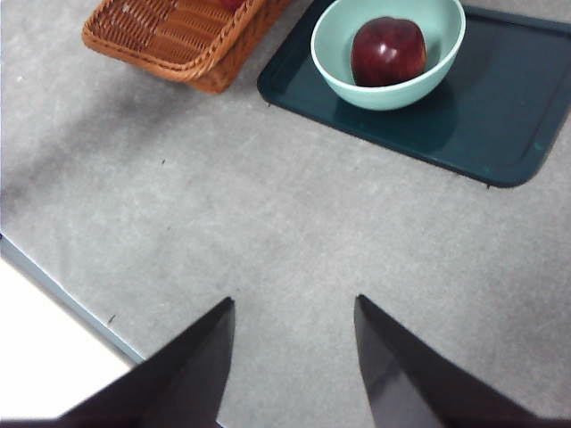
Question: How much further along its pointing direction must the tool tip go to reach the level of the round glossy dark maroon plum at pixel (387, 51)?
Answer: approximately 23 centimeters

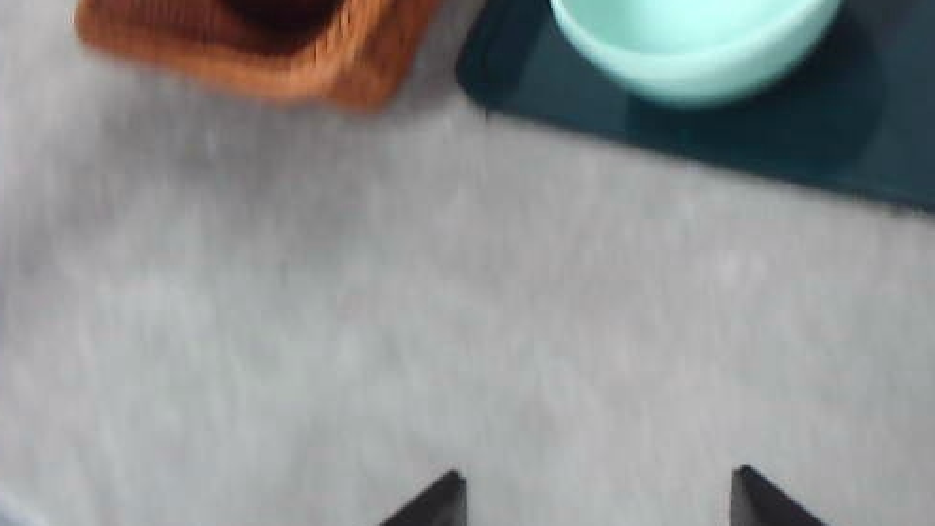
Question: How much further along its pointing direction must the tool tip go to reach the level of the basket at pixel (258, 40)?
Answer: approximately 39 centimeters

